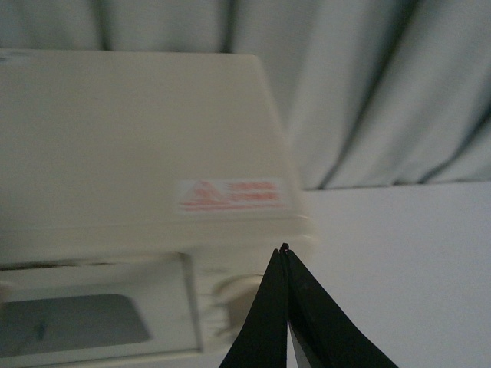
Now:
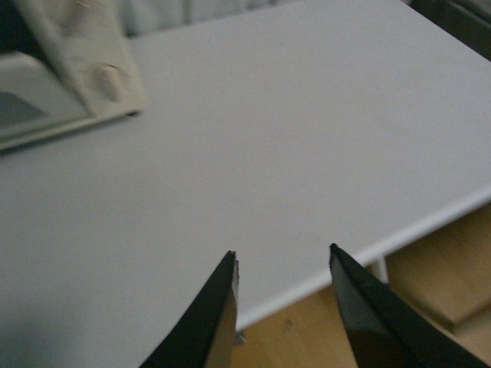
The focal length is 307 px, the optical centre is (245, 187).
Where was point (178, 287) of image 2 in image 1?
out of view
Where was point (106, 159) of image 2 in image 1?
out of view
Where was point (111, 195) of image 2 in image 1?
out of view
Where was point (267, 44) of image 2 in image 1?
[384, 249]
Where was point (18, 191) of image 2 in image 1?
out of view
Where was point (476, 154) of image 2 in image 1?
out of view
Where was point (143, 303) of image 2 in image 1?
out of view
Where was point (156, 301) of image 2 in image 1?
out of view
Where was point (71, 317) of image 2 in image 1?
out of view
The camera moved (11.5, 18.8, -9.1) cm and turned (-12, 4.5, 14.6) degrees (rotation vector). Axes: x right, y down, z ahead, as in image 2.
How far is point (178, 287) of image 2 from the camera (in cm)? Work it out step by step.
In image 1: out of view, so can't triangulate
Estimated depth ≈ 29.4 cm
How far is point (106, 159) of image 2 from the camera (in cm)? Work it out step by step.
In image 1: out of view, so can't triangulate
Estimated depth ≈ 37.7 cm
